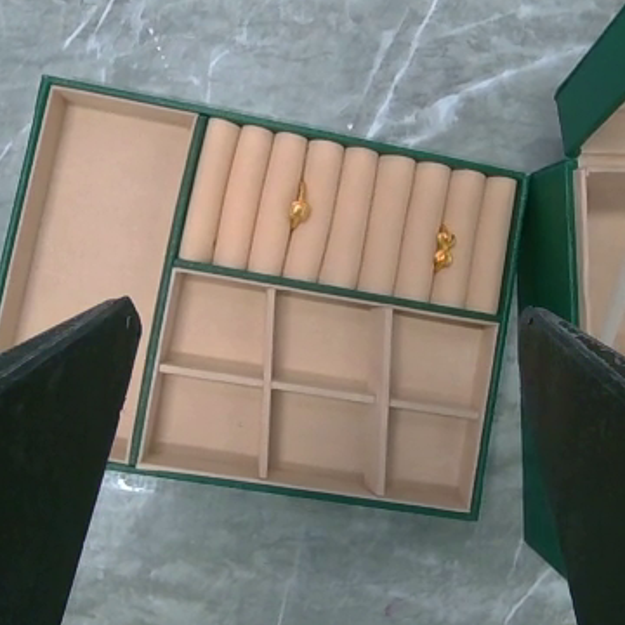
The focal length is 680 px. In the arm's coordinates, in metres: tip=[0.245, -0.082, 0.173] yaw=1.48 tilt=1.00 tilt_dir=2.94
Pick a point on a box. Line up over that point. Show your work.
Box: pixel (316, 278)
Where the gripper would land: (280, 317)
Error right in the image ≈ 0.015 m
Error up in the image ≈ 0.016 m
Image right, in the arm's axes = (cos(yaw), sin(yaw)) = (cos(1.48), sin(1.48)) = (0.091, 0.996)
Image up, in the arm's axes = (-sin(yaw), cos(yaw)) = (-0.996, 0.091)
Move = error right × image right + error up × image up = 0.015 × (0.091, 0.996) + 0.016 × (-0.996, 0.091) = (-0.015, 0.016) m
Target = tip + move = (0.245, -0.082) + (-0.015, 0.016) = (0.230, -0.066) m
Distance to move = √((-0.015)² + 0.016²) = 0.022 m
Lined up already (within 0.02 m)? 0.022 ≥ 0.02, so no
